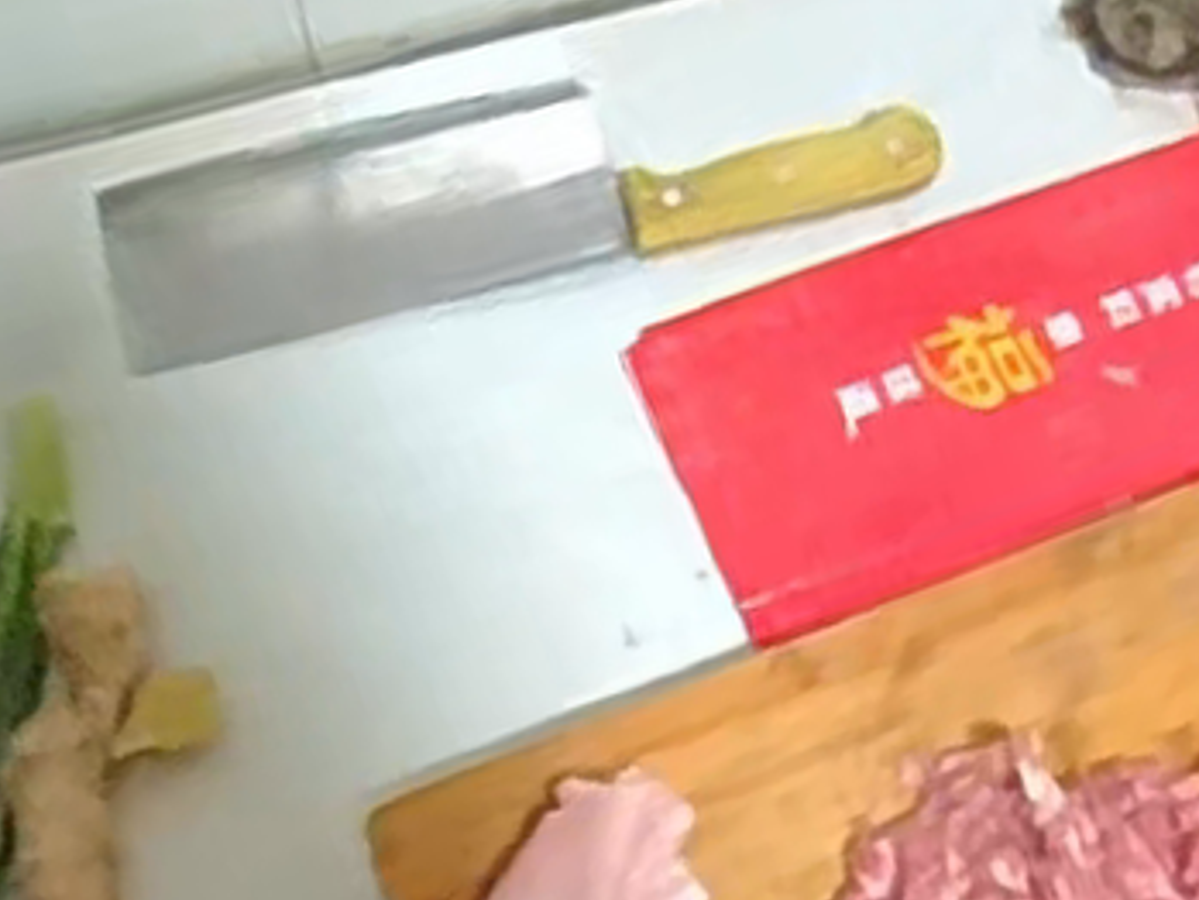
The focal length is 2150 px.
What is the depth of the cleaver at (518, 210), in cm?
75.1
